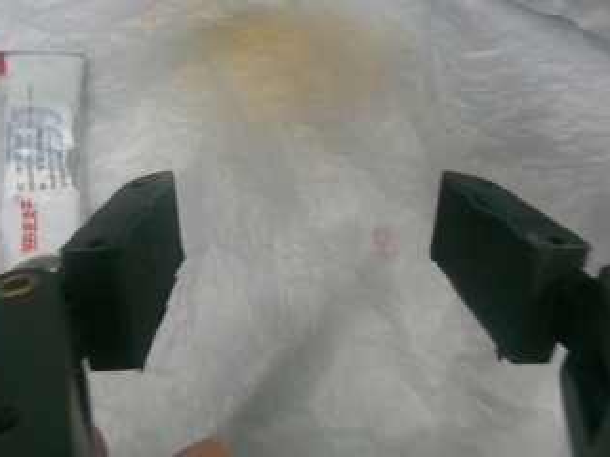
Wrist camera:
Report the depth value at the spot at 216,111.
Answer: About 17.7 cm.
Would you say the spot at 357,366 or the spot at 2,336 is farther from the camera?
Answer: The spot at 357,366.
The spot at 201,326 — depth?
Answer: About 12.6 cm.
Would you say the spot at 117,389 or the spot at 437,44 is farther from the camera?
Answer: The spot at 437,44.
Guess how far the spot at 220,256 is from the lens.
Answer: About 14.1 cm.
